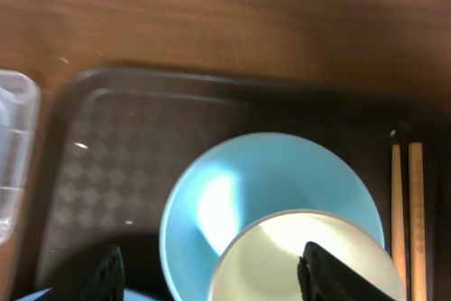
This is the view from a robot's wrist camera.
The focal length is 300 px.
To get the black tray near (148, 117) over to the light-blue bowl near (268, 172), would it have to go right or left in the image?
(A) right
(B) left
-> A
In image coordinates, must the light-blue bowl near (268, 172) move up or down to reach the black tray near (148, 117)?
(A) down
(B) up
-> B
